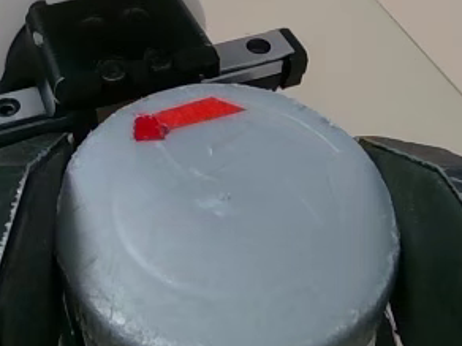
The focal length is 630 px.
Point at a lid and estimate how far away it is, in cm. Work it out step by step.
Position in the image: (222, 239)
Endpoints: (60, 214), (384, 307)
Size in the image = sqrt((384 - 60)**2 + (307 - 214)**2) = 337 px
True size ~ 4.4 cm
Distance = focal length * true size / size in the image = 630 * 4.4 / 337 = 8.2 cm
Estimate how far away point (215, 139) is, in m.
0.10
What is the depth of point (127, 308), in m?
0.08
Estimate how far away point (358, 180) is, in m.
0.09
